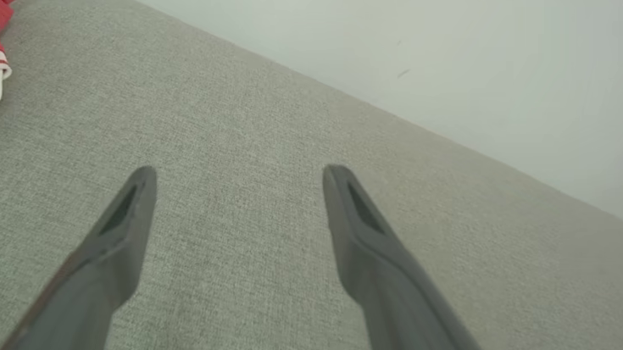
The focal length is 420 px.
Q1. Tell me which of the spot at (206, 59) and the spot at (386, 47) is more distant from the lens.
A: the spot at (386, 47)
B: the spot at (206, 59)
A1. A

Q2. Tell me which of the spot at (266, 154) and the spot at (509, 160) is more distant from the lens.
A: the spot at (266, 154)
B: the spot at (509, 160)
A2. B

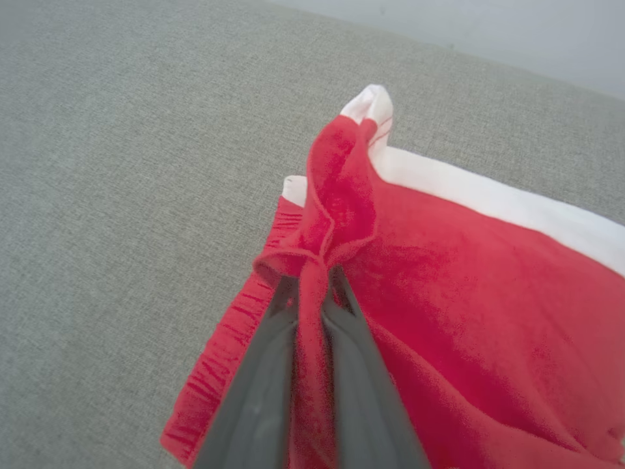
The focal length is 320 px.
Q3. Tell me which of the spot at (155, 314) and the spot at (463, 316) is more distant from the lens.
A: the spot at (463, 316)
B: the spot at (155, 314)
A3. B

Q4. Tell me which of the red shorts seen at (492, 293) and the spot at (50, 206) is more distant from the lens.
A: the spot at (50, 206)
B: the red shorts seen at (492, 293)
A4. A

